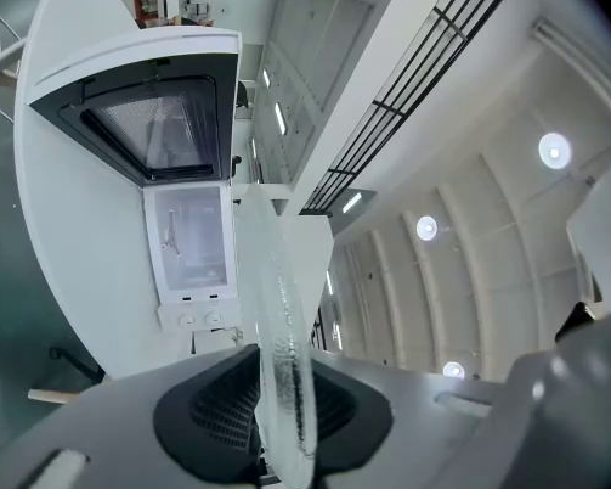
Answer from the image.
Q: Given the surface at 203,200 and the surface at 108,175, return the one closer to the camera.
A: Of the two, the surface at 203,200 and the surface at 108,175, the one nearest the camera is the surface at 108,175.
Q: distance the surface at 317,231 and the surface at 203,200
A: The real-world distance between the surface at 317,231 and the surface at 203,200 is approximately 343 cm.
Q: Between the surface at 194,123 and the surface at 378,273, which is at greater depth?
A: Of the surface at 194,123 and the surface at 378,273, the camera is farther from the surface at 378,273.
